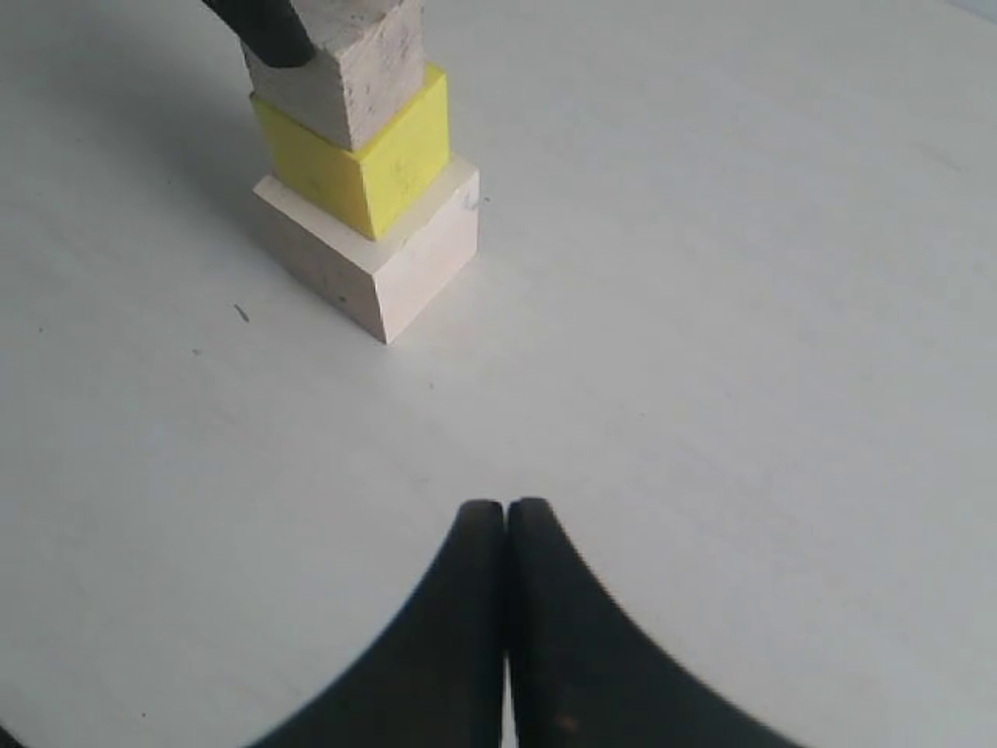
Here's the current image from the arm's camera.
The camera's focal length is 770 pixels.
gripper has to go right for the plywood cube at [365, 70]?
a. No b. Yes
a
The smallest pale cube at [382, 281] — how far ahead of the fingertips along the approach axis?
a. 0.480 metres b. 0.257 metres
b
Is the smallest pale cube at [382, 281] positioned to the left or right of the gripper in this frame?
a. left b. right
a
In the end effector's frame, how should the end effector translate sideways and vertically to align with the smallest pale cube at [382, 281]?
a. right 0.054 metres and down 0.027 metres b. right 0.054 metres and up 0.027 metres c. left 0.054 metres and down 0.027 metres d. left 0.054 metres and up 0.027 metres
c
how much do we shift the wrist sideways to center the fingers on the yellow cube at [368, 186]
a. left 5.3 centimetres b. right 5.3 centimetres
a
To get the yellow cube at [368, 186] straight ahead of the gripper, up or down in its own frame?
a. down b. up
b
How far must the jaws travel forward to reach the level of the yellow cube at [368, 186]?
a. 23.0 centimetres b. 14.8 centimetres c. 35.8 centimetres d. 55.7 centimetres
a
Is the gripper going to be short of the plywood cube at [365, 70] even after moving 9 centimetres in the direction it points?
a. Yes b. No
a
